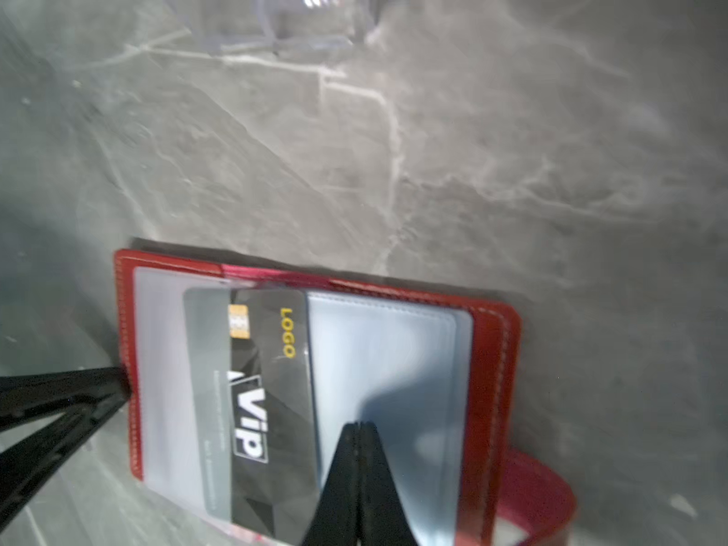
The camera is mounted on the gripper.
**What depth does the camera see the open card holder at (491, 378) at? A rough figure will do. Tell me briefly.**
About 9 cm from the camera.

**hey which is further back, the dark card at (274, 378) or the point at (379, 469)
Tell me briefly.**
That would be the dark card at (274, 378).

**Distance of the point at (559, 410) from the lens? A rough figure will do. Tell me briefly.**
It's about 9 cm away.

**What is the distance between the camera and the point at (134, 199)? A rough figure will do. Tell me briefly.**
Its depth is about 13 cm.

